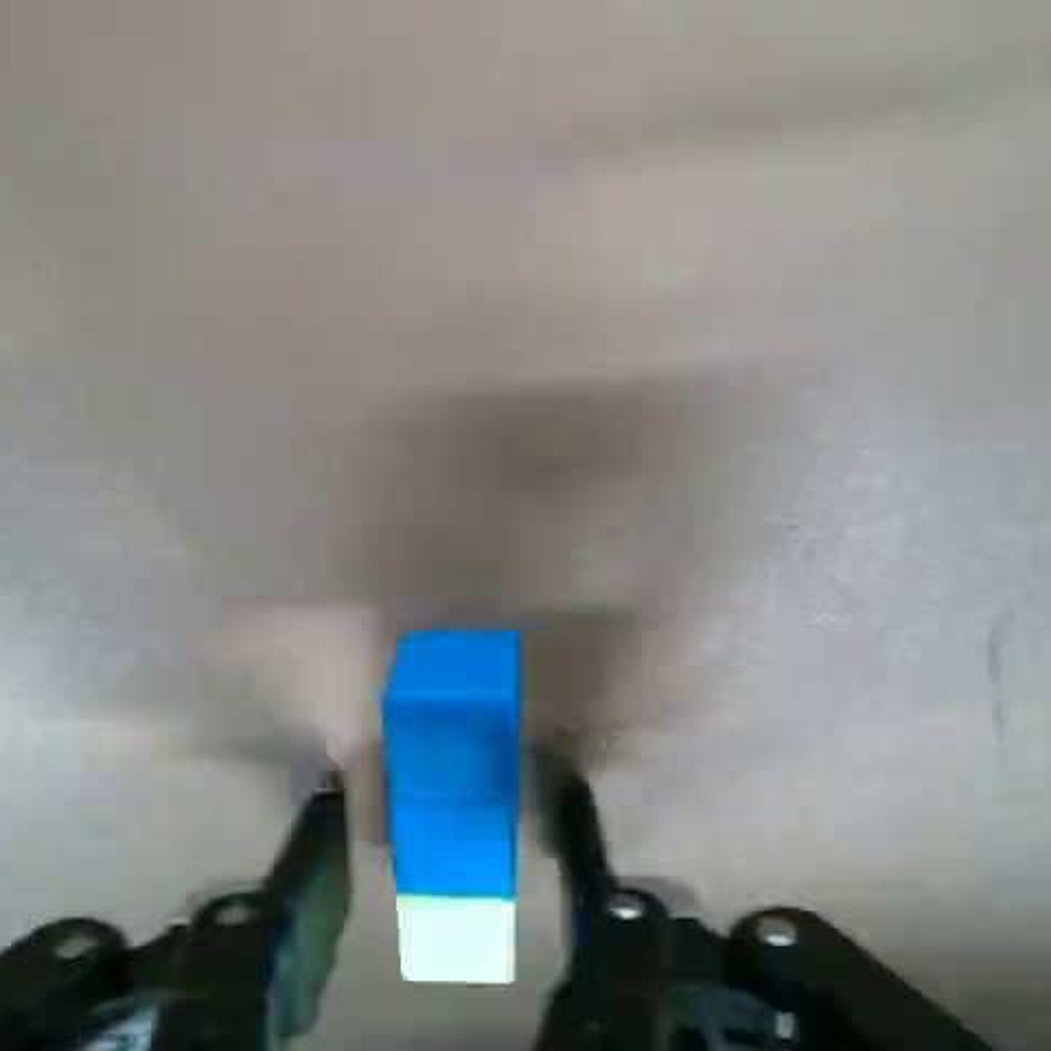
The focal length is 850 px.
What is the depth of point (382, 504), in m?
0.13
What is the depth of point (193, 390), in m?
0.13
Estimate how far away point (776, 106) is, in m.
0.11
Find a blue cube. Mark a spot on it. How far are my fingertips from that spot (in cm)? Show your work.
Where the fingertips would meet: at (457, 826), depth: about 15.6 cm
Blue cube: at (449, 732), depth: about 12.1 cm
Forward = object depth - fingertip depth = 12.1 - 15.6 = -3.5 cm
Right of the fingertips: about 0.1 cm
Down from the fingertips: about -2.6 cm
Total distance = sqrt(forward^2 + right^2 + down^2) = sqrt((-3.5)^2 + 0.1^2 + (-2.6)^2) = 4.4 cm
